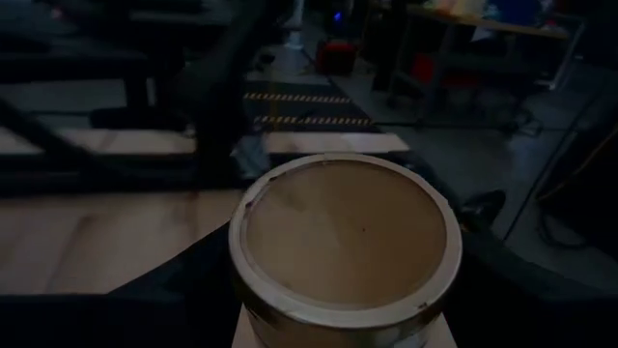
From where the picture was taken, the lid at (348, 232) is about 9.4 cm away.
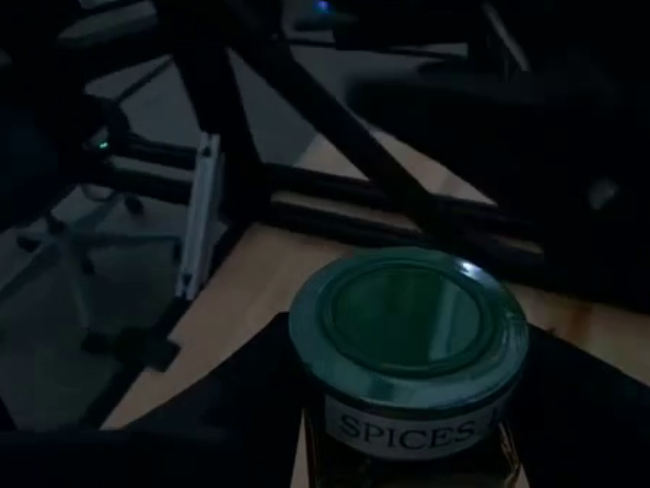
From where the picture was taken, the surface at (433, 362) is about 7.8 cm away.
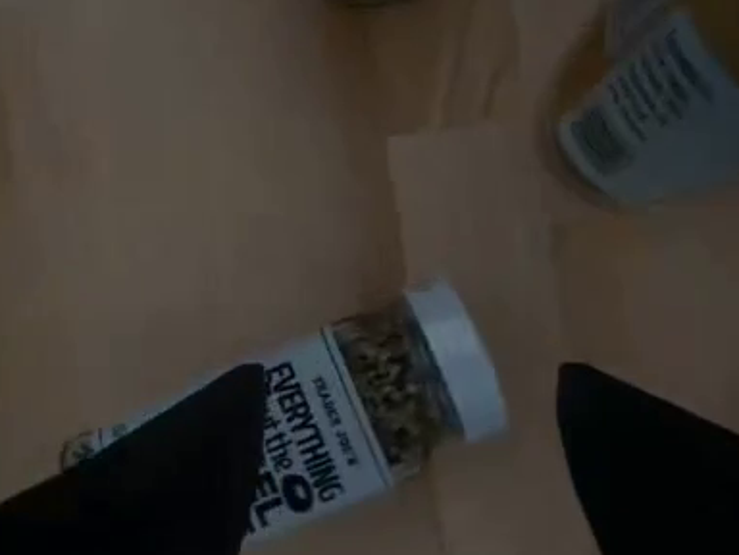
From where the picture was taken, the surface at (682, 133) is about 13.2 cm away.
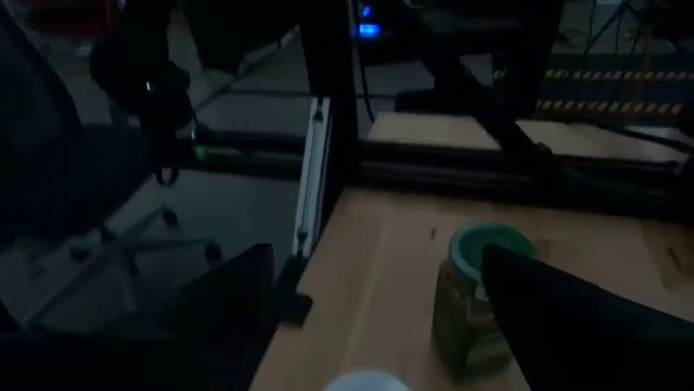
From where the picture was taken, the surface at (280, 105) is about 255.1 cm away.
